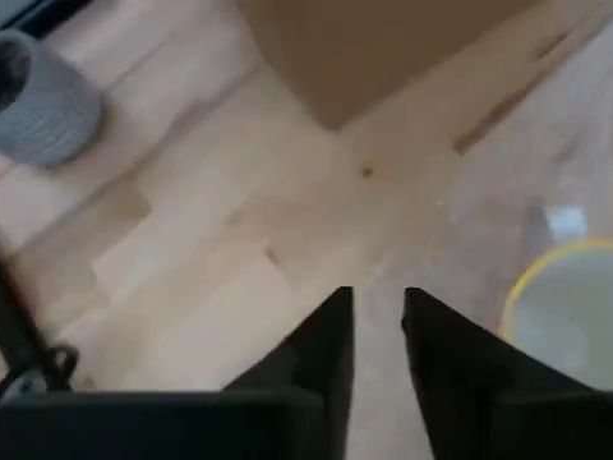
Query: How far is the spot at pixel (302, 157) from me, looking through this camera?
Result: 32.3 centimetres
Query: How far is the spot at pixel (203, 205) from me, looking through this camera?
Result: 33.2 centimetres
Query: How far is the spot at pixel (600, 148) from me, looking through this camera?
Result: 27.2 centimetres
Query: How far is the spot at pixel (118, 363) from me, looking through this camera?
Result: 31.4 centimetres
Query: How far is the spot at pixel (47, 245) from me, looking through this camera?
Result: 35.5 centimetres
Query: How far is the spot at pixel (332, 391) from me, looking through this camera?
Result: 6.2 centimetres
